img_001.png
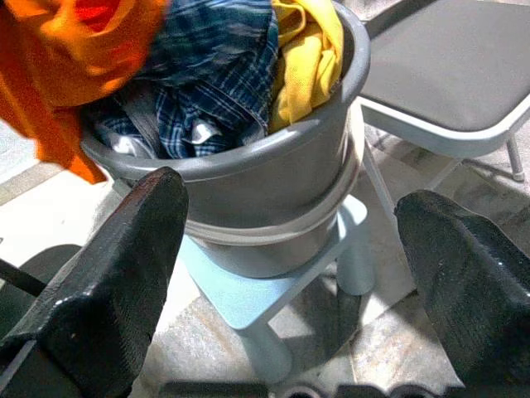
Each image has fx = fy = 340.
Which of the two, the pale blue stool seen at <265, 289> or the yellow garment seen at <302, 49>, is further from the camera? pale blue stool
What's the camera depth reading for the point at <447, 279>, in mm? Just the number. 78
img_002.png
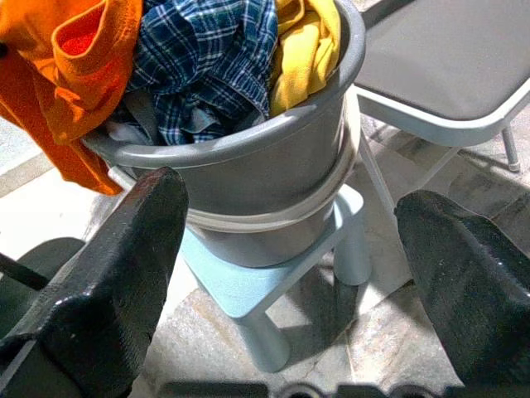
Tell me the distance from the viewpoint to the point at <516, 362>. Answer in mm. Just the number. 61
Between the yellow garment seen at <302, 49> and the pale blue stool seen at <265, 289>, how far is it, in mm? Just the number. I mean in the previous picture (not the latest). 375
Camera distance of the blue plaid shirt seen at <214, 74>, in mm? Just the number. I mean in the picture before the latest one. 260
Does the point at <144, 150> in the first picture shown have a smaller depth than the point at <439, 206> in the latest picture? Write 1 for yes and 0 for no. 0
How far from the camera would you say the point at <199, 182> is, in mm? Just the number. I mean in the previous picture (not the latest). 274
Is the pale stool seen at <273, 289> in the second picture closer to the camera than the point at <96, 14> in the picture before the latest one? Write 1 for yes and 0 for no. 0
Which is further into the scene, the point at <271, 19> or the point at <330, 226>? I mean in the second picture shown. point at <330, 226>
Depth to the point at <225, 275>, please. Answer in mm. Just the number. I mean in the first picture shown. 569
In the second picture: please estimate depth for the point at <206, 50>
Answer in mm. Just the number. 249
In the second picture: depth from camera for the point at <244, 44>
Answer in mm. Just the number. 263
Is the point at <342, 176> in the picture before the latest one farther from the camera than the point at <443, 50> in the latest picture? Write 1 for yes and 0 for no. 0
